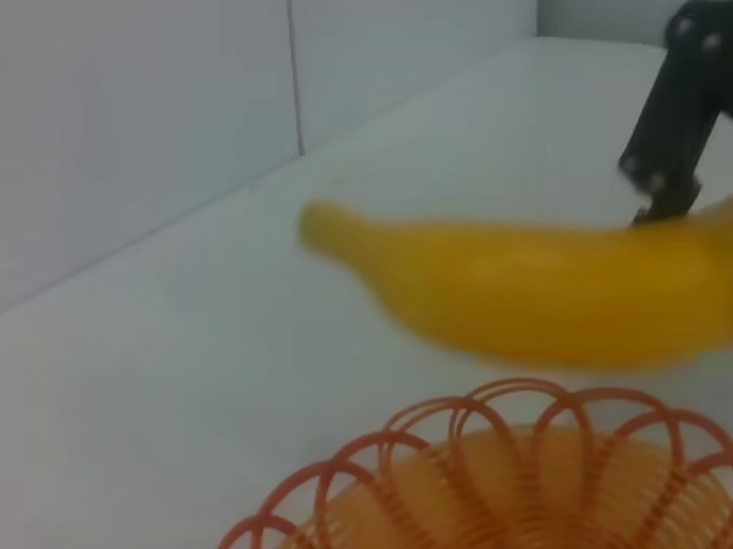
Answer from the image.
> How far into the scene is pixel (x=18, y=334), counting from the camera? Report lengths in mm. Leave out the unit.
501
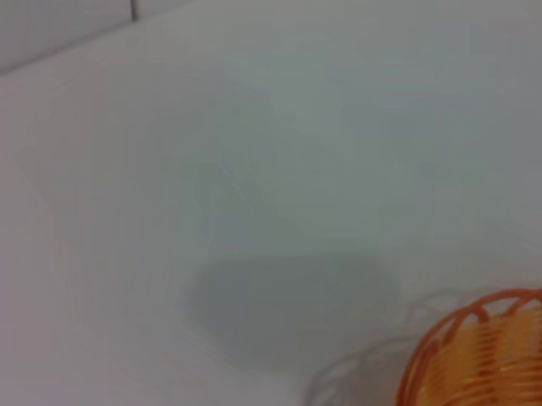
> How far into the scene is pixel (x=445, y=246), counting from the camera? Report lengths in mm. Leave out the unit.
294
